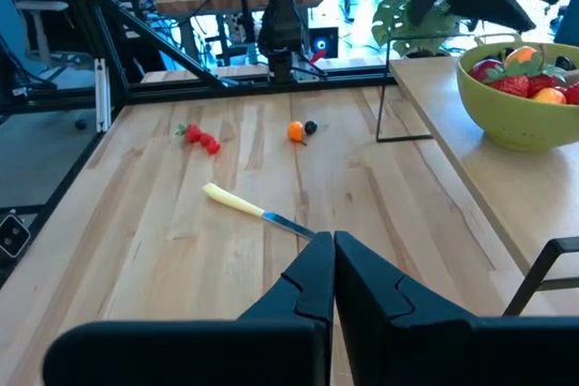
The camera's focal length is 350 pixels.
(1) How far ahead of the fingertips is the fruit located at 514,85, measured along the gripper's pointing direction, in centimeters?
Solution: Roughly 22.1 cm.
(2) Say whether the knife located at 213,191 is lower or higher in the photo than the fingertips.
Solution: Higher.
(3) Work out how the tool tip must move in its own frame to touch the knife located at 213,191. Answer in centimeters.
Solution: Left: 14.8 cm, down: 12.6 cm, forward: 39.0 cm.
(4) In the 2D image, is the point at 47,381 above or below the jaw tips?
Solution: Below.
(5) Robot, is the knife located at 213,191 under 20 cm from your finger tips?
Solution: Nope.
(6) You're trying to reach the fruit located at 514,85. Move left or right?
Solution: Right.
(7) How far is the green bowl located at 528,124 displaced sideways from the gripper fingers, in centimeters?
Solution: Right: 17.7 cm.
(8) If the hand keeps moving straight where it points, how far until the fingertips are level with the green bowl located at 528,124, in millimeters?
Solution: Roughly 198 mm.
